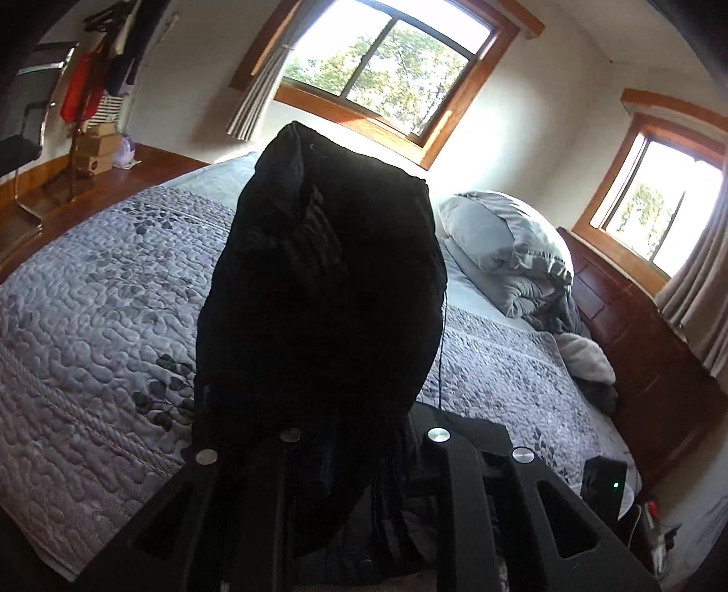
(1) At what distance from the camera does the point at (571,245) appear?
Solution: The point at (571,245) lies at roughly 152.4 centimeters from the camera.
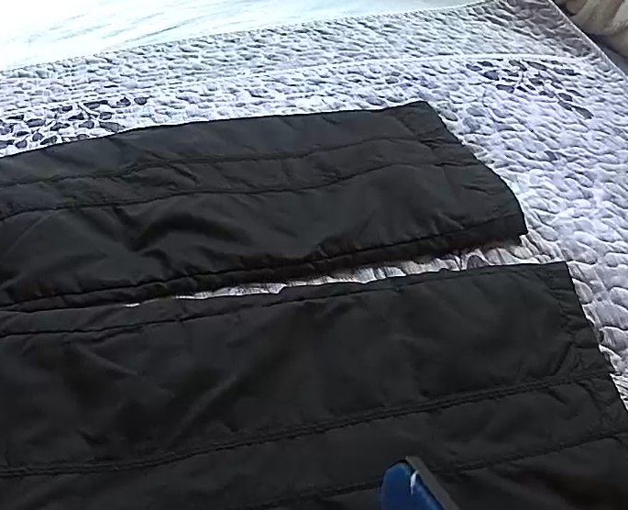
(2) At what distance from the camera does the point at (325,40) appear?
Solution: The point at (325,40) lies at roughly 73.5 centimeters from the camera.
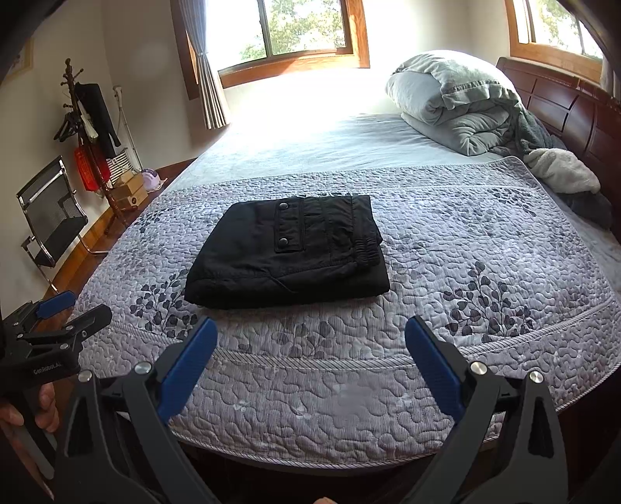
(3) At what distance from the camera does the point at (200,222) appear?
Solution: The point at (200,222) lies at roughly 61.0 centimeters from the camera.
